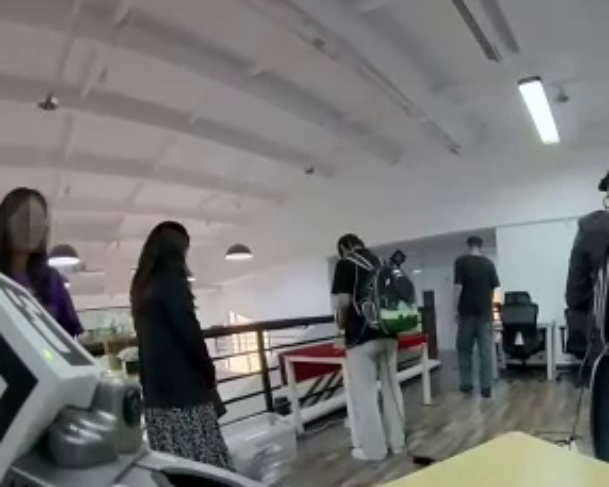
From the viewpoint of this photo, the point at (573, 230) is 3.23 metres away.
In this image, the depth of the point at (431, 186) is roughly 4.92 metres.
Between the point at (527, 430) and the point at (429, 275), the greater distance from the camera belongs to the point at (429, 275).
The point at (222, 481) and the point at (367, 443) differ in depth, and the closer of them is the point at (222, 481).
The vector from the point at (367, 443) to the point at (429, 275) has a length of 3.83 metres.
